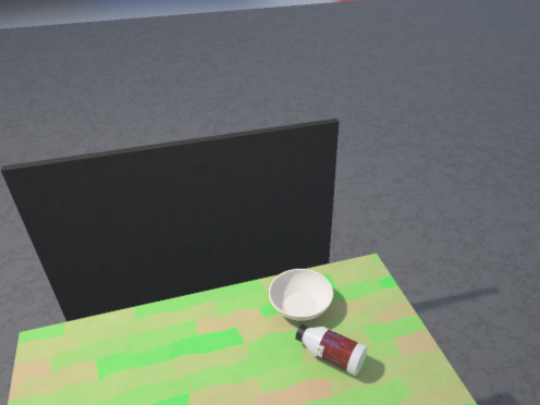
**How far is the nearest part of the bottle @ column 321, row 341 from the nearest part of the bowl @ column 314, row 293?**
Approximately 1.2 cm.

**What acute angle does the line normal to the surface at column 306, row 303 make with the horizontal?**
Approximately 90 deg.

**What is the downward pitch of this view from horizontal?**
Approximately 37 deg.

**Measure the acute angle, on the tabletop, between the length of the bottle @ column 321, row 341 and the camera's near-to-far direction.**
Approximately 57 deg.

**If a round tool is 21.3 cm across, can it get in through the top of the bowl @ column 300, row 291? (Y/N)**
N.

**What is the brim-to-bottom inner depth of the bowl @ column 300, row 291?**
Approximately 3.8 cm.

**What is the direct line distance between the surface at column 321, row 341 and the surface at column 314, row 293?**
Approximately 15.7 cm.

